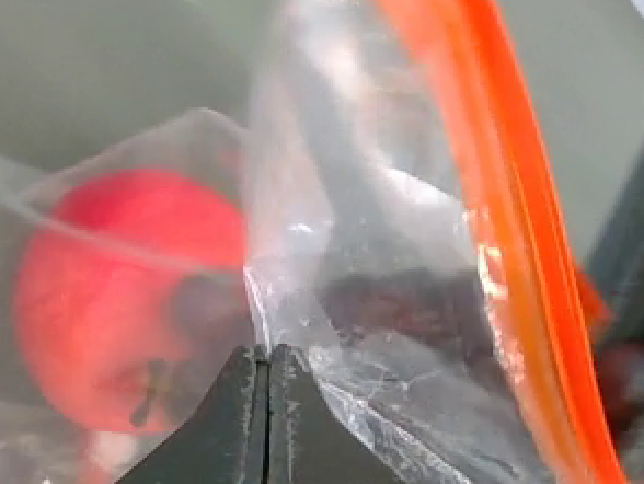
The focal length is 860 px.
Out of the point at (128, 112) and the point at (244, 366), the one further from the camera is the point at (128, 112).
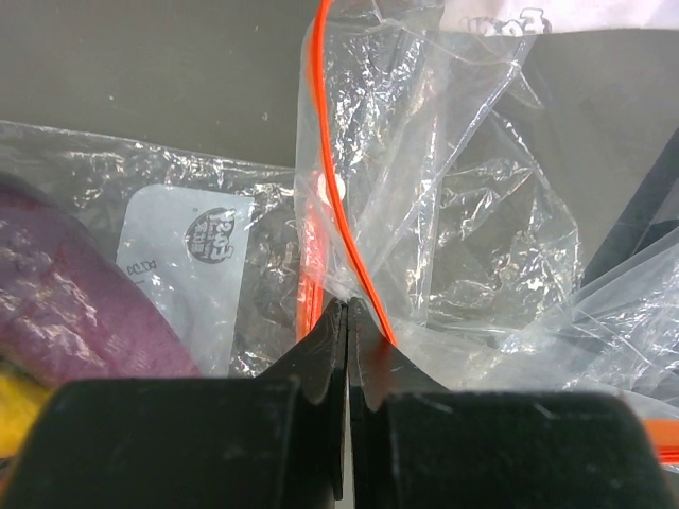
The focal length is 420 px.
Out of the point at (277, 348) and the point at (58, 369), the one further from the camera is the point at (277, 348).
